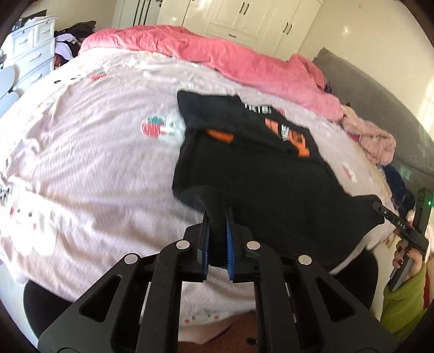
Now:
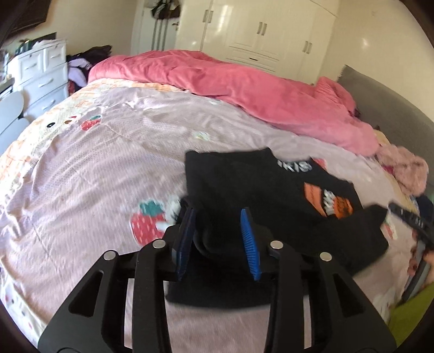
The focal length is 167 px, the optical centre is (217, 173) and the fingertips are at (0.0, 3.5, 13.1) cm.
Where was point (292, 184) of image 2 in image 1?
[254, 116]
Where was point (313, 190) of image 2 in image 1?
[272, 123]
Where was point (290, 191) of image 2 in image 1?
[253, 118]
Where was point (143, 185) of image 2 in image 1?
[149, 108]
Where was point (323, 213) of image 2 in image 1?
[279, 136]
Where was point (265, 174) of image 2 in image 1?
[235, 107]
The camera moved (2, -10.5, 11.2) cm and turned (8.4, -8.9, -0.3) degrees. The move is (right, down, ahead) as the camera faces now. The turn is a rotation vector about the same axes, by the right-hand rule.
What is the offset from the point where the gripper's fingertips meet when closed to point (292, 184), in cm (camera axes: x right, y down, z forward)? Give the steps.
Same point in image 1: (254, 116)
Lens distortion: too large to triangulate
Depth by eye ≈ 28.1 cm
Right of the camera ≈ 13.7 cm
Down from the camera ≈ 2.1 cm
Offset = (right, down, depth) − fingertips = (13.7, 2.1, 28.1) − (0.0, 3.5, 13.1) = (13.7, -1.4, 15.0) cm
Between the fingers? no
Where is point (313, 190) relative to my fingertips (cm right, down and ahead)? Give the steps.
Same point in image 1: (272, 123)
Lens distortion: too large to triangulate
Depth by eye ≈ 29.3 cm
Right of the camera ≈ 19.2 cm
Down from the camera ≈ 3.5 cm
Offset = (right, down, depth) − fingertips = (19.2, 3.5, 29.3) − (0.0, 3.5, 13.1) = (19.2, 0.0, 16.2) cm
Between the fingers? no
